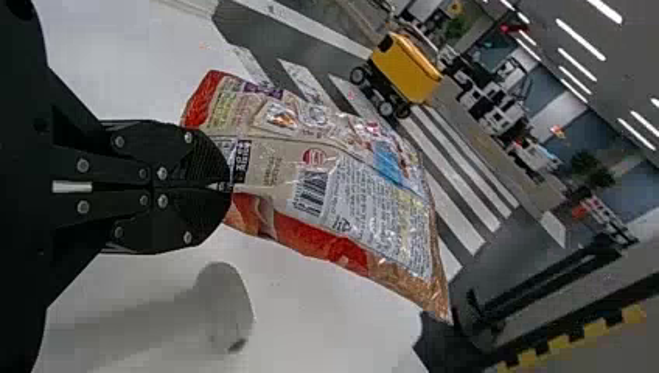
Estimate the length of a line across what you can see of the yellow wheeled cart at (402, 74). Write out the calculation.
Real size ≈ 79.1 cm
Opposite edges: (376, 48), (426, 99)
Size in the image = √((426 - 376)² + (99 - 48)²) = 71 px
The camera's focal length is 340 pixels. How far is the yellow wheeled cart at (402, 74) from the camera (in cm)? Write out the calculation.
Distance = focal length · real size / size in the image = 340 · 79.1 / 71 = 378.8 cm
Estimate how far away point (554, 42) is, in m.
8.35
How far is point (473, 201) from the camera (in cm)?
389.5
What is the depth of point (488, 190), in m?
4.74
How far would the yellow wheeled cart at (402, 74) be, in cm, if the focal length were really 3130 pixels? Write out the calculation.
Distance = focal length · real size / size in the image = 3130 · 79.1 / 71 = 3487.1 cm
